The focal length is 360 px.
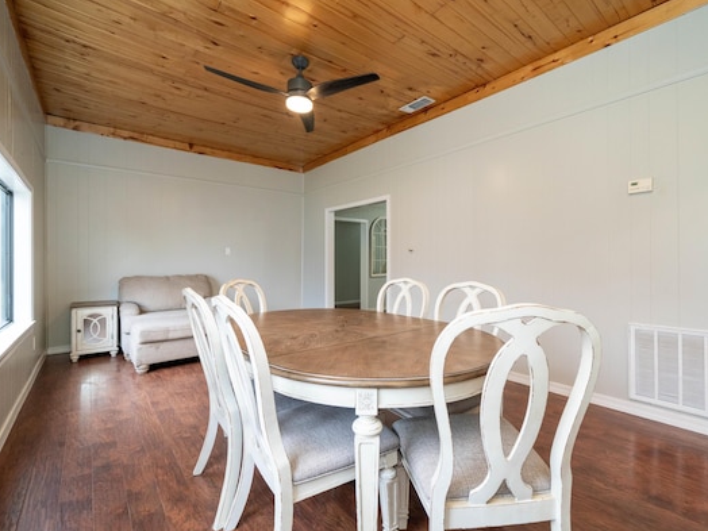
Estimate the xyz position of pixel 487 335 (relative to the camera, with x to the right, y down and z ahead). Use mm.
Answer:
(645, 337, 1736)

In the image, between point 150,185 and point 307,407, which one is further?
point 150,185

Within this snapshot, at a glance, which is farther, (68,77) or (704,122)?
(68,77)

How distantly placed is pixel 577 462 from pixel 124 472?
2318mm

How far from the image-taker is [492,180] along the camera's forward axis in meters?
3.21

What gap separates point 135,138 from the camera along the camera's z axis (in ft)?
15.1

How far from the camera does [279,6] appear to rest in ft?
7.45

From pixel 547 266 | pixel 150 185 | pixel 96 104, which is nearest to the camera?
pixel 547 266

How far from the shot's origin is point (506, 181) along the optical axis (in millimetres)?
3106

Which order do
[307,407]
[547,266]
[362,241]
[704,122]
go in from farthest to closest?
1. [362,241]
2. [547,266]
3. [704,122]
4. [307,407]

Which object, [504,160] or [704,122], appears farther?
[504,160]

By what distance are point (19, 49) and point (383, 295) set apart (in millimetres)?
3108

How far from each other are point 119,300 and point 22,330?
166cm

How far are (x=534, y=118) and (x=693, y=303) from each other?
68.2 inches

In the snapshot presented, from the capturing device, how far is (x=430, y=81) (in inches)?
127

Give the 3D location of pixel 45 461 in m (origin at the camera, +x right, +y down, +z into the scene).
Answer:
(-1.62, 1.03, 2.01)

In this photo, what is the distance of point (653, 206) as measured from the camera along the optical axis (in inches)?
90.1

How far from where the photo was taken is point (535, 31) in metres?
2.50

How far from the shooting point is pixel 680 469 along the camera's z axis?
1.78 m

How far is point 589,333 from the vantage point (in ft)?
3.23

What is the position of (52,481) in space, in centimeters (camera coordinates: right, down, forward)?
(-145, 104, 184)

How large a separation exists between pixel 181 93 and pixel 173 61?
2.02 feet

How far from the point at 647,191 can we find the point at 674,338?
3.14ft
